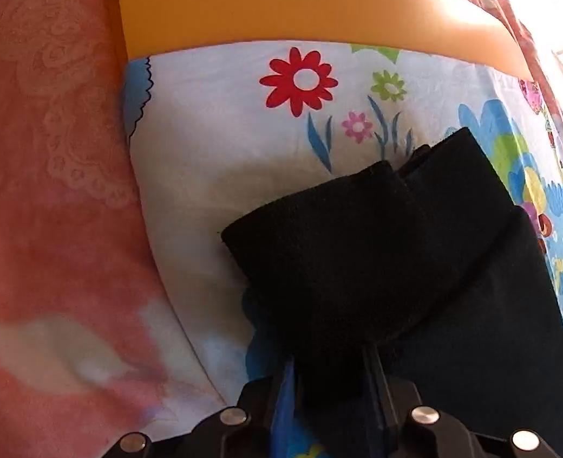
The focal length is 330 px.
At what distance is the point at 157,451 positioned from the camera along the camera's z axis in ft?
0.219

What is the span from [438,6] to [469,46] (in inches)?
2.08

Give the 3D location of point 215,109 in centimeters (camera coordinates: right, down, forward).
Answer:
(-2.8, -5.0, 13.2)

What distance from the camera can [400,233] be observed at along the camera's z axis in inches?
5.62

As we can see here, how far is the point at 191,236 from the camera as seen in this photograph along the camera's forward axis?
12.2 cm

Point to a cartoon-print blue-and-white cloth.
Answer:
(233, 132)

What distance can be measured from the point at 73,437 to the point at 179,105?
0.132m

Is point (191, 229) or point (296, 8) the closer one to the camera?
point (191, 229)

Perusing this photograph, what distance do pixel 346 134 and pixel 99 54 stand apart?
0.408ft

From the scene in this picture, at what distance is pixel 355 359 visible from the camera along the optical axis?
12.0 cm

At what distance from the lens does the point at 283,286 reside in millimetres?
122

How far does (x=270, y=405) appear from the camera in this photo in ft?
0.260

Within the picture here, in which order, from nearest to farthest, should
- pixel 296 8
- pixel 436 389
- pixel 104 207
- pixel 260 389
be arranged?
pixel 260 389 < pixel 104 207 < pixel 436 389 < pixel 296 8

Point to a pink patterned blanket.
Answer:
(5, 186)

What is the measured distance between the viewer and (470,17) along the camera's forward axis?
1.004ft

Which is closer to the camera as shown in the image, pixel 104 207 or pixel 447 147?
pixel 104 207

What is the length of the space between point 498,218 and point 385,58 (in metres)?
0.122

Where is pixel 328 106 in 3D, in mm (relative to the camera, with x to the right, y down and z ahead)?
(22, -61, 158)

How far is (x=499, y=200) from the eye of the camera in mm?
173

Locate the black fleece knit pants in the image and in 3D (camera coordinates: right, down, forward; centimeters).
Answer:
[384,268], at (4.4, 1.6, 13.7)
